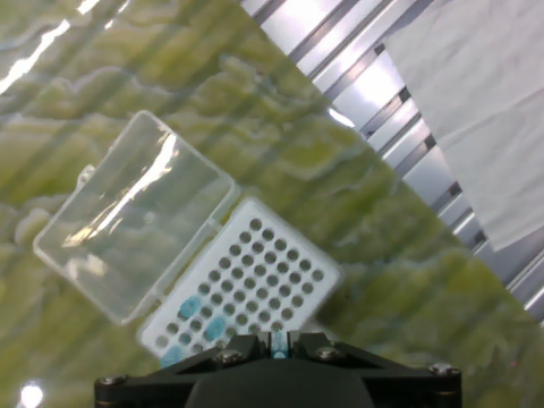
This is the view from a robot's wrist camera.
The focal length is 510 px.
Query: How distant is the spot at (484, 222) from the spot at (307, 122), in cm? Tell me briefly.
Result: The distance is about 15.6 cm.
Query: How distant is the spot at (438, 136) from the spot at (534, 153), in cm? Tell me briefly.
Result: The distance is about 7.5 cm.
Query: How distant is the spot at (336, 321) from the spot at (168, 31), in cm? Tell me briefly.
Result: The distance is about 25.4 cm.
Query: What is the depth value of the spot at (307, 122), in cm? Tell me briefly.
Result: Maybe 38.8 cm.
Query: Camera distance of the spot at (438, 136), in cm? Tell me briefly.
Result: Approximately 38.9 cm.
